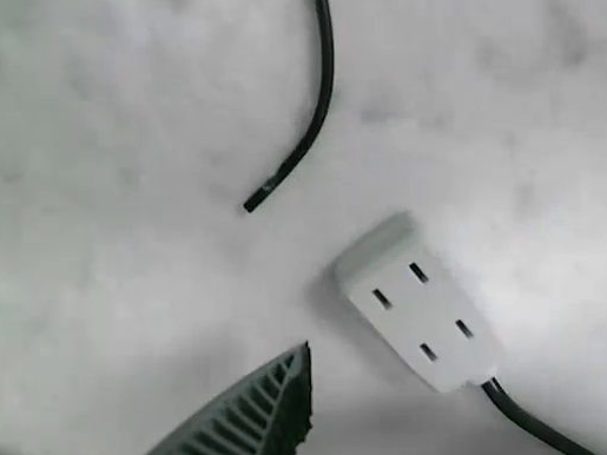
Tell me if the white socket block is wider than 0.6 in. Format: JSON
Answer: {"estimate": true}
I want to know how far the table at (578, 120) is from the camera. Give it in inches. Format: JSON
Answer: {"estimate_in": 5.6}
